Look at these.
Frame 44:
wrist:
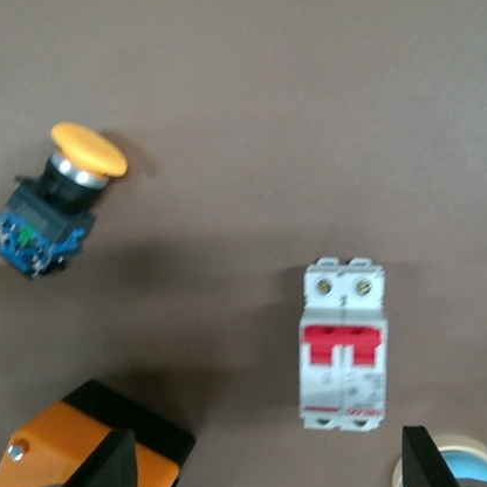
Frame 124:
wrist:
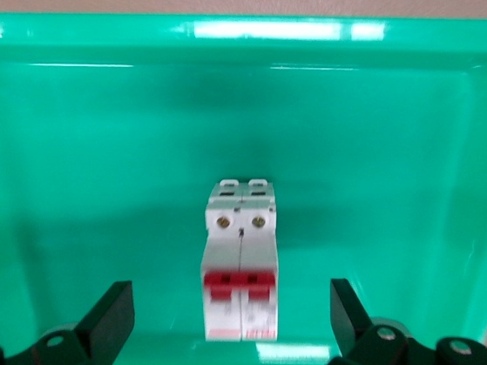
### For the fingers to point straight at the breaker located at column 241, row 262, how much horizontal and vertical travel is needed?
Right 0.5 centimetres; up 1.5 centimetres

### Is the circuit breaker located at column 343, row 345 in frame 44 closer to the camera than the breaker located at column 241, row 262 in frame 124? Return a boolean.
False

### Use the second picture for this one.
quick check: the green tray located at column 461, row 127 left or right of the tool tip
Right

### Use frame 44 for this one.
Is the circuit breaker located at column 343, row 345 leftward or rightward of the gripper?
Right

